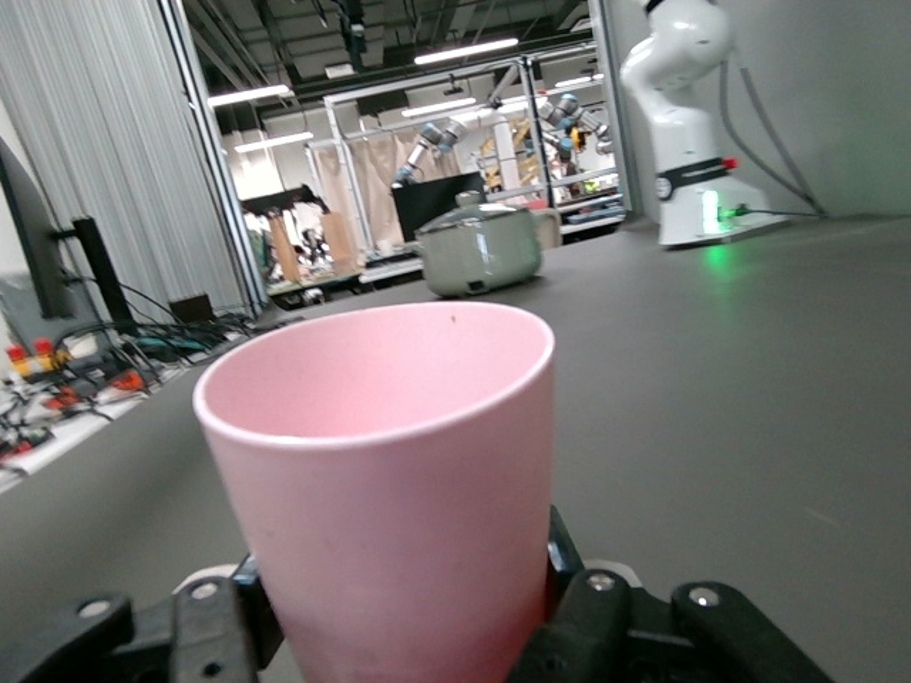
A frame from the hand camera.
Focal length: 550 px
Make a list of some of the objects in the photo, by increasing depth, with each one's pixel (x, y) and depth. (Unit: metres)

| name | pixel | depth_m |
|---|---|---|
| black computer monitor | [34, 225] | 0.951 |
| green pot with lid | [477, 246] | 1.024 |

